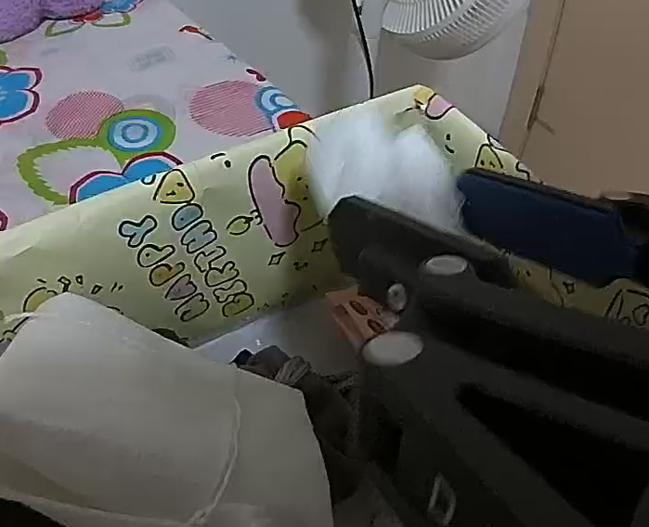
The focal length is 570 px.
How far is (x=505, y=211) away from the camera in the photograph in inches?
5.43

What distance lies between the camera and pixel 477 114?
1.28m

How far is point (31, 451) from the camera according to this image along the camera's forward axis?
10.5cm

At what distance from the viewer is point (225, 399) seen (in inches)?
5.69

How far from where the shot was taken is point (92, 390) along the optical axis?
12.4 cm

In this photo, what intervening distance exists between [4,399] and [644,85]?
1.14m

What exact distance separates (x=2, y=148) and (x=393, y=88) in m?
0.87

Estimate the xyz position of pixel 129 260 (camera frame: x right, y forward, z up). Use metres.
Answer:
(-0.059, 0.168, 0.000)

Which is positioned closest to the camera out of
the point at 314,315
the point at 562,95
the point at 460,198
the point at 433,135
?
the point at 460,198

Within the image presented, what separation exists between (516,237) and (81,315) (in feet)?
0.38

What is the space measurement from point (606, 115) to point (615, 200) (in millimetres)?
1104

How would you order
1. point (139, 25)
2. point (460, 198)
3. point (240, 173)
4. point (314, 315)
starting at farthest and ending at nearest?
point (139, 25) > point (314, 315) > point (240, 173) > point (460, 198)

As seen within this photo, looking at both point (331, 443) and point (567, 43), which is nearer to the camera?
point (331, 443)

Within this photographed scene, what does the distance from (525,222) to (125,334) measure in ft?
0.35

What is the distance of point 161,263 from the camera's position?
17.6 centimetres

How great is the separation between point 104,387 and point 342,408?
8.2 cm

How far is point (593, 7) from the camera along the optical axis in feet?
3.15

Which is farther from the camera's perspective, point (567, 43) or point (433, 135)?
point (567, 43)

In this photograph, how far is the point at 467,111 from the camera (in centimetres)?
126.0

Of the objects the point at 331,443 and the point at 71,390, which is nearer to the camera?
the point at 71,390

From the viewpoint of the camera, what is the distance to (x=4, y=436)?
4.06 inches

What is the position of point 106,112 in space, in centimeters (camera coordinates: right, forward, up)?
(-14.0, 34.1, 9.8)

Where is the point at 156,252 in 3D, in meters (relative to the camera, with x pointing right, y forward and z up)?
(-0.052, 0.172, 0.003)
